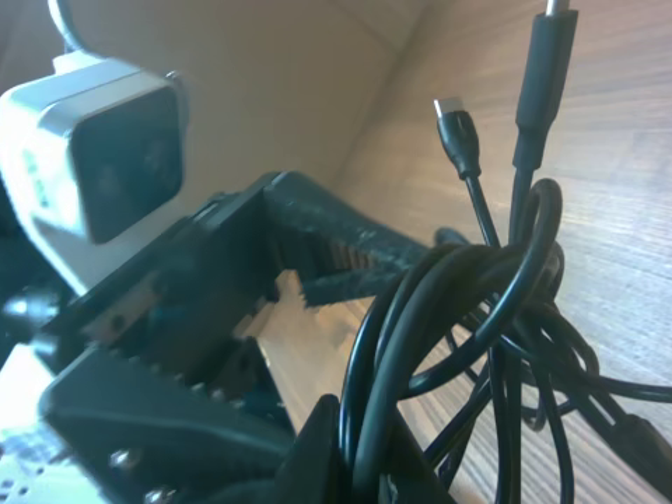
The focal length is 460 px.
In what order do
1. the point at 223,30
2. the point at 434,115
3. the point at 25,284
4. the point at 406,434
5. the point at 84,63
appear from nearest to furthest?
the point at 406,434, the point at 84,63, the point at 25,284, the point at 434,115, the point at 223,30

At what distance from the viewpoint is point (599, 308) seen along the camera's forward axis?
1.158 ft

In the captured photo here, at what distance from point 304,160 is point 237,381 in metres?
0.777

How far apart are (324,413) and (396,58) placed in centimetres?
94.9

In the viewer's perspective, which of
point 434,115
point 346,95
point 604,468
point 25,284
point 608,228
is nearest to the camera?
point 25,284

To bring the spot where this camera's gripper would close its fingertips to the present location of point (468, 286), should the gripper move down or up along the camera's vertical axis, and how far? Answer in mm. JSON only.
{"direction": "up", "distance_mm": 28}

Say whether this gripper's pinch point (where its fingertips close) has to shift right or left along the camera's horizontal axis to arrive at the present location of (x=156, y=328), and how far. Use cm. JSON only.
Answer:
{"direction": "left", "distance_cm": 6.8}

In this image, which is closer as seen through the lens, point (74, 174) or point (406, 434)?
point (406, 434)

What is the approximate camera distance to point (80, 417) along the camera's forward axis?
114mm

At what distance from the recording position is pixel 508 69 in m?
0.591

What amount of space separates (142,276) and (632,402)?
1.074 ft

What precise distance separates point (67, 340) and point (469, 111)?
60.2cm

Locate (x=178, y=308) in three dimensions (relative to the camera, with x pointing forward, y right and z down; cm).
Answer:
(16.9, -5.7, 2.1)

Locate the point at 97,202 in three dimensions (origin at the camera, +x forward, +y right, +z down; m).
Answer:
(0.136, -0.070, -0.015)

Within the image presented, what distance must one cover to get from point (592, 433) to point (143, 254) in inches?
12.88

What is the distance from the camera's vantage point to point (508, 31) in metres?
0.627

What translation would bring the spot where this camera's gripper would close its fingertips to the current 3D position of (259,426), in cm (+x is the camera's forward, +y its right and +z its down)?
(1.9, -2.4, 0.9)

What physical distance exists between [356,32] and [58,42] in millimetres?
528

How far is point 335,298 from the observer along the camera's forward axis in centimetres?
20.8

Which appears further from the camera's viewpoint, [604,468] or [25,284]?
[604,468]

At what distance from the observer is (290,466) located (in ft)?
0.211

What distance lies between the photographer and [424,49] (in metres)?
0.847

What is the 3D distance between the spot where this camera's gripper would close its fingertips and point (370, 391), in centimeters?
2.1

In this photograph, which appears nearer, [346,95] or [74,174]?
[74,174]

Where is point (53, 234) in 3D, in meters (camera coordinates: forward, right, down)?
(0.149, -0.090, -0.006)

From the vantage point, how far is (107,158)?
13.2 cm

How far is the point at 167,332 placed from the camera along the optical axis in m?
0.167
